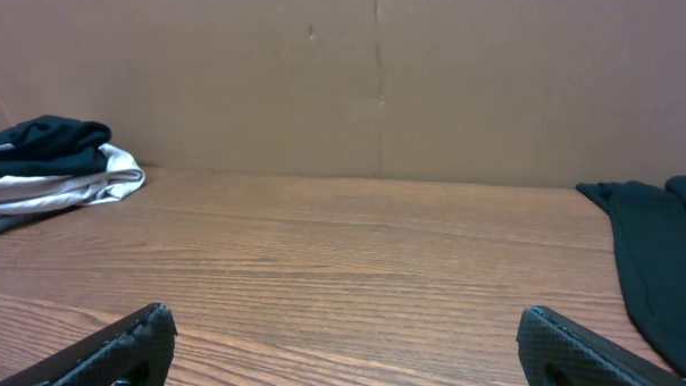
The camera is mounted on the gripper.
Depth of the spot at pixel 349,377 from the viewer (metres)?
Its depth is about 0.30 metres.

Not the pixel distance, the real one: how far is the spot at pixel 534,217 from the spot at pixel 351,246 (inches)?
It's about 10 inches.

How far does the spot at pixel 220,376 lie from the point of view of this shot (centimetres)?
I'd say 30 centimetres.

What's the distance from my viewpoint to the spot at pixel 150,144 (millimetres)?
Looks like 733 millimetres.

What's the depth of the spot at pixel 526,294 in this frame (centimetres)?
Somewhere near 37 centimetres.

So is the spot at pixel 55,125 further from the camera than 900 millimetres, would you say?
no

